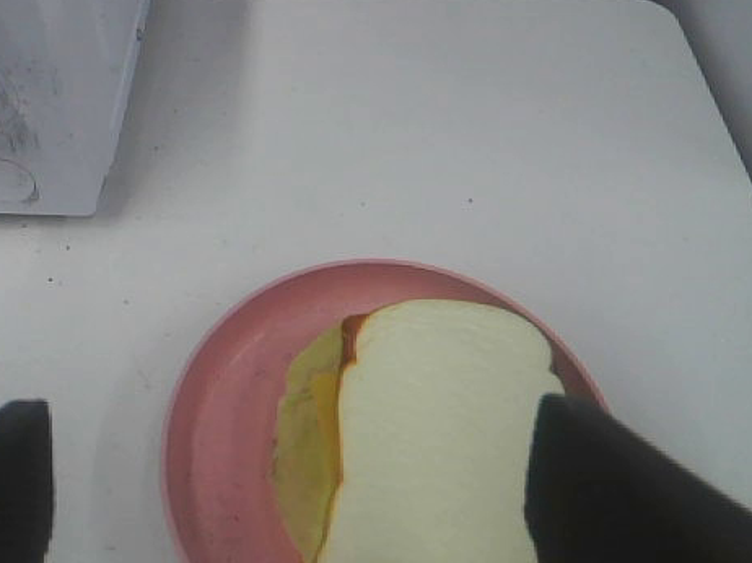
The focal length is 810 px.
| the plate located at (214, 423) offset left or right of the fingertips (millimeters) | left: 33 |
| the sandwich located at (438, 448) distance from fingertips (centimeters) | 24.5 |
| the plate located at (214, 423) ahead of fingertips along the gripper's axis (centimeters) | 24.3 |
